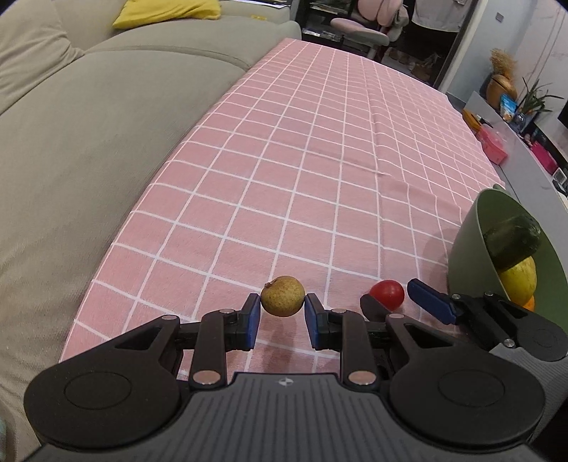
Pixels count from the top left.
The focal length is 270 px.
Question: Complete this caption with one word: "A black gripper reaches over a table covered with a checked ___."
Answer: Tablecloth

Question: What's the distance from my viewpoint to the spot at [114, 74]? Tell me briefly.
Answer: Maybe 376mm.

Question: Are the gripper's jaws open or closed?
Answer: Partly open

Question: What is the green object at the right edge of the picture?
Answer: A bowl holding fruit or vegetables

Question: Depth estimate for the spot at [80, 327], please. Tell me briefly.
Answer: That's 151mm.

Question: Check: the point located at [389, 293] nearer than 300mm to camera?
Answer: yep

